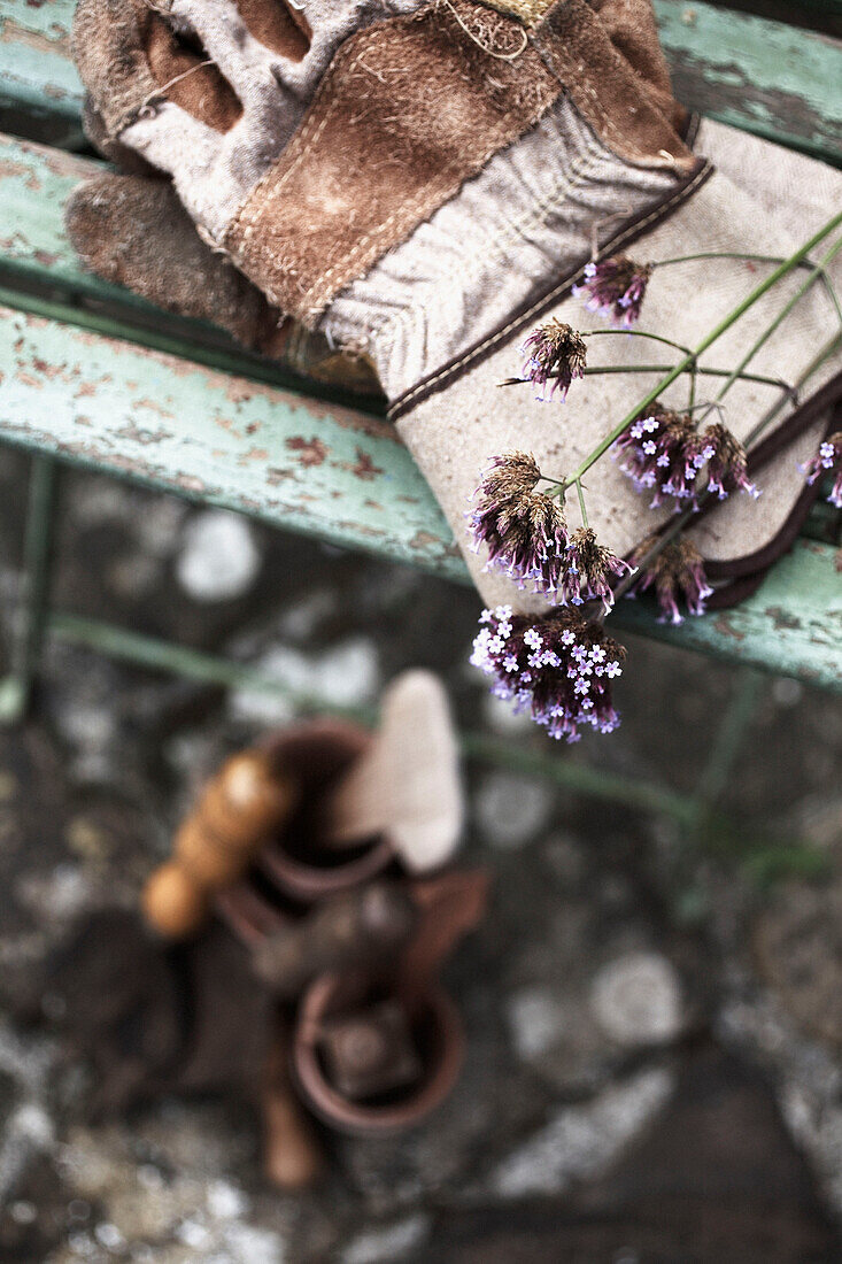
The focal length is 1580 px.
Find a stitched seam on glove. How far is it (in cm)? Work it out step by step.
Position in the image: (549, 295)
Edges: (389, 417), (711, 169)
Size in pixels = sqrt((711 - 389)^2 + (417 - 169)^2) = 406 px
Real size: about 12.5 cm
Distance from the camera = focal length * real size / size in pixels = 1580 * 12.5 / 406 = 48.6 cm
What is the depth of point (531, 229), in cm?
48.9
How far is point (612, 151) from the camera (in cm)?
48.5
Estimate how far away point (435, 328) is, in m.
0.485
